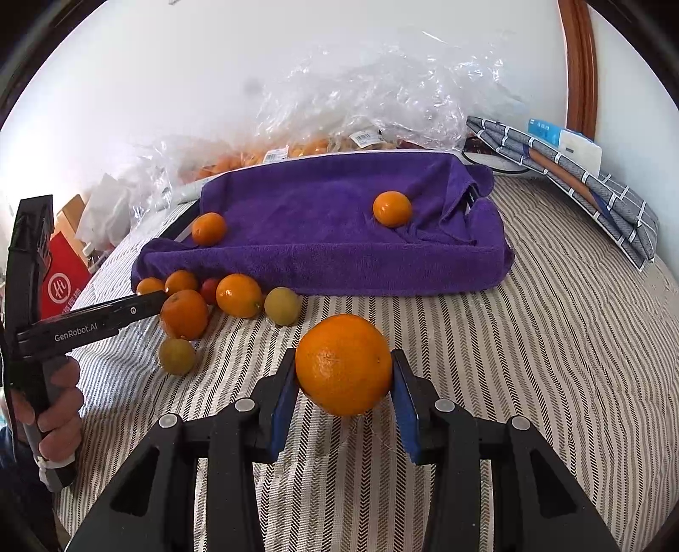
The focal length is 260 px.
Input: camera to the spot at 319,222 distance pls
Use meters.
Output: 0.251m
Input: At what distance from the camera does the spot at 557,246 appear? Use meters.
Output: 0.187m
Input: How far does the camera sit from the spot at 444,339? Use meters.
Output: 0.145m
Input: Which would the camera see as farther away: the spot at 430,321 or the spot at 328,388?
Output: the spot at 430,321
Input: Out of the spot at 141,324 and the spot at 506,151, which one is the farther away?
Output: the spot at 506,151
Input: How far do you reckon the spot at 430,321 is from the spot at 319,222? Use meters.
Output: 0.149m
